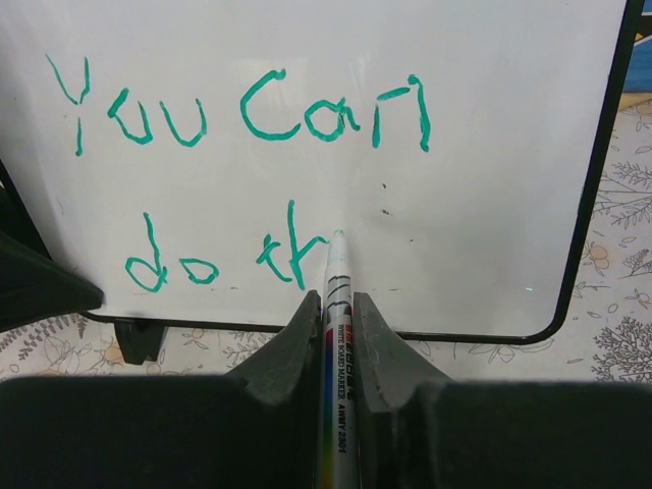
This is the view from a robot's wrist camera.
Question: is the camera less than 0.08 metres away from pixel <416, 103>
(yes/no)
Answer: no

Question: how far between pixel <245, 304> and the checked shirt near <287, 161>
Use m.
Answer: I can't find the checked shirt in this picture.

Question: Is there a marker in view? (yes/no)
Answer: yes

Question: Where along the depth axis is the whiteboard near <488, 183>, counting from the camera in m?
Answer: 0.200 metres

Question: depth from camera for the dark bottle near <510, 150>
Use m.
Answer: This image doesn't seem to have a dark bottle in it.

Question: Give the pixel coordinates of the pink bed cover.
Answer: This image doesn't seem to have a pink bed cover in it.

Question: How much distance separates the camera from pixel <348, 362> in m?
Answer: 0.116 metres

